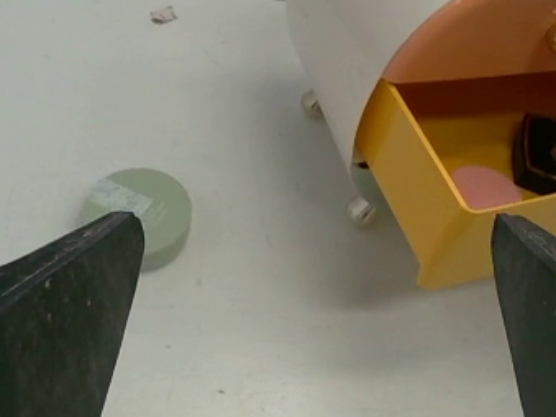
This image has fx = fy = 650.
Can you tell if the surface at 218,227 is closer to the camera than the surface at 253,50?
Yes
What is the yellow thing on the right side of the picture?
An open drawer
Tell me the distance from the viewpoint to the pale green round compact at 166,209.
18.8 inches
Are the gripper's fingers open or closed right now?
The gripper is open, with its two fingers spread wide apart.
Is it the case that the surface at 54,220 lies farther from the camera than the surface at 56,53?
No
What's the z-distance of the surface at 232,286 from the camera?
18.9 inches
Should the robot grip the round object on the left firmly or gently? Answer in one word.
Gently
